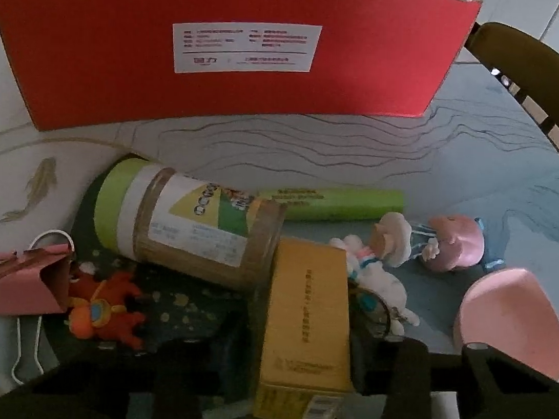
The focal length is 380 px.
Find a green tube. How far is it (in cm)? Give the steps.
Location: (337, 203)
Edges: (329, 188), (330, 221)
Apparent size = √((330 − 329)² + (221 − 188)²) = 33 px
True size ≈ 1.7 cm
Distance = focal length × true size / apparent size = 380 × 1.7 / 33 = 19.6 cm
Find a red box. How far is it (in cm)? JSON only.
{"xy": [241, 45], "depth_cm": 18.3}
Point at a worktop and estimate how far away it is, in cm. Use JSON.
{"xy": [475, 153], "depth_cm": 25.3}
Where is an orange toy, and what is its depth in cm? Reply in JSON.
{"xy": [107, 313], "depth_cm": 14.2}
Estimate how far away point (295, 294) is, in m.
0.124
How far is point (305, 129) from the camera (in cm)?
23.4
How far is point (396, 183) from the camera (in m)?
0.223
